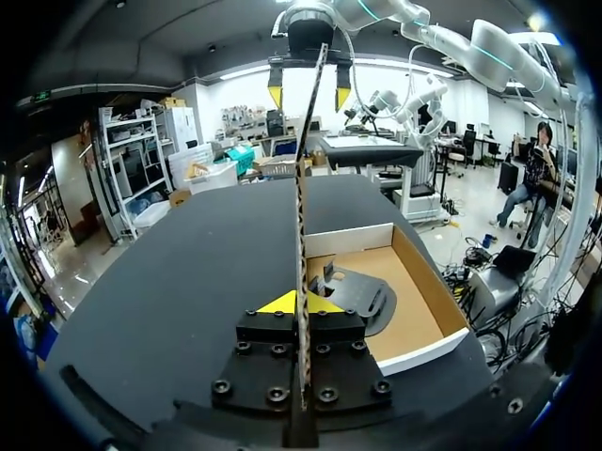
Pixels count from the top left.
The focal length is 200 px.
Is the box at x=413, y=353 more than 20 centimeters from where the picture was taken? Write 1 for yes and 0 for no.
0
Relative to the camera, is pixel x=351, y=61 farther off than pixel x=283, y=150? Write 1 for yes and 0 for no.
0
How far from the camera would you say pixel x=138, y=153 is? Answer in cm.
229.9
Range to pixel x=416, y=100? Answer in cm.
98.8
